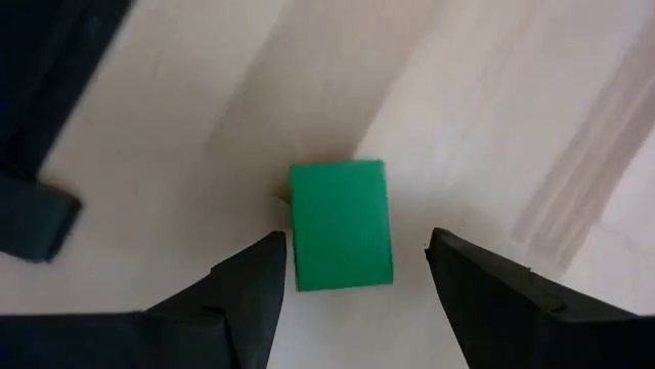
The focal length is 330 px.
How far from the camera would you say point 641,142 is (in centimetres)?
12.3

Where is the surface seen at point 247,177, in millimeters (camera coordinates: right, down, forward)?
(-28, -3, 114)

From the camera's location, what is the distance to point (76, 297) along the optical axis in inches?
4.45

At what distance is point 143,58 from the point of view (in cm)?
10.9

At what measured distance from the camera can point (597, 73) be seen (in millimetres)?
120

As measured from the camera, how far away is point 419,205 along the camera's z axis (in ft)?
0.390

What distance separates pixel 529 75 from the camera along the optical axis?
11.8 centimetres

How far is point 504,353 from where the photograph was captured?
6.8cm

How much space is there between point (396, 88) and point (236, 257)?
77 millimetres

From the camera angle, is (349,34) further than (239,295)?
Yes

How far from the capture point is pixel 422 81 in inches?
4.57

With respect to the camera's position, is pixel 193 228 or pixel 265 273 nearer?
pixel 265 273

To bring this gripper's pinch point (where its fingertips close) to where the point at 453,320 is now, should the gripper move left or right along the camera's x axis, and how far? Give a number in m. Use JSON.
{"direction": "right", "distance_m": 0.023}

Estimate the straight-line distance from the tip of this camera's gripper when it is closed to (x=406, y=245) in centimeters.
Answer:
2.0

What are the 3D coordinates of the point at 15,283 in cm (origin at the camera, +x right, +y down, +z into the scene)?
(-10.6, 3.3, 11.1)

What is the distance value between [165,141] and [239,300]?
0.235 feet

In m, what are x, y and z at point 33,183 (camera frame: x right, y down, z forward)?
(-0.098, -0.001, 0.108)

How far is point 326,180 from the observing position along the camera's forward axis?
94 millimetres

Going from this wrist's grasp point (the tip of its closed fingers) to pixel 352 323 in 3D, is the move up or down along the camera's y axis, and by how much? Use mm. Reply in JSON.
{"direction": "down", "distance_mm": 31}

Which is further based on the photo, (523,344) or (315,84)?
(315,84)

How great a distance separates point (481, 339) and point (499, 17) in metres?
0.106

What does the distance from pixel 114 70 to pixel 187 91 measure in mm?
25

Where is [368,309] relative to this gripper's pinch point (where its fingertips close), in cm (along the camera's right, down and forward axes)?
(0.4, 2.6, 1.1)

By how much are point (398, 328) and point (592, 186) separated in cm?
9.0
